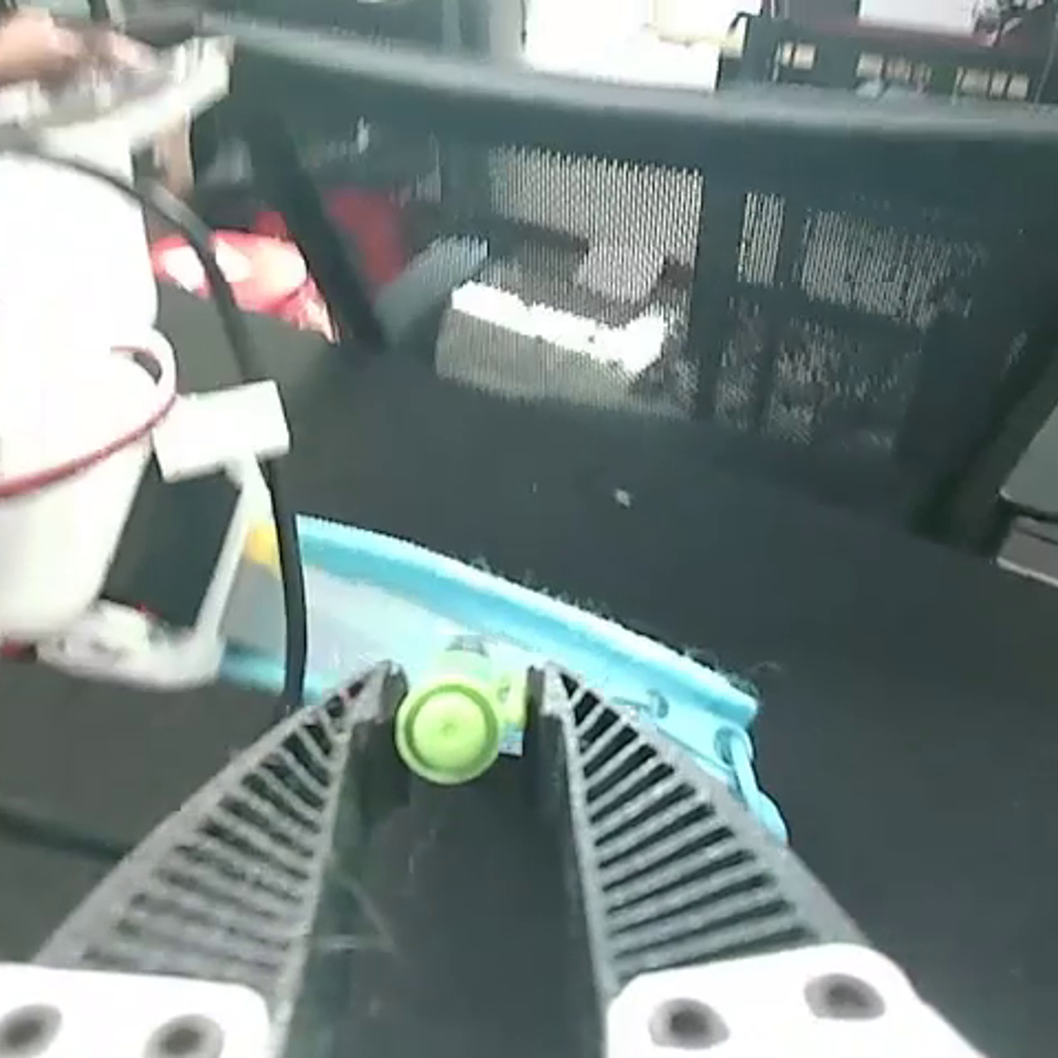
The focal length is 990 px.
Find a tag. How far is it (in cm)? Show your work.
Location: (221, 428)
Edges: (155, 444), (283, 413)
Size in pixels = √((283 - 155)² + (444 - 413)²) = 132 px
Actual size ≈ 2.2 cm
Depth = focal length × actual size / size in pixels = 990 × 2.2 / 132 = 16.5 cm
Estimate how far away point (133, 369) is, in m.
0.164
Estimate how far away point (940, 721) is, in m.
0.371
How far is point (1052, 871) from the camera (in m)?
0.326
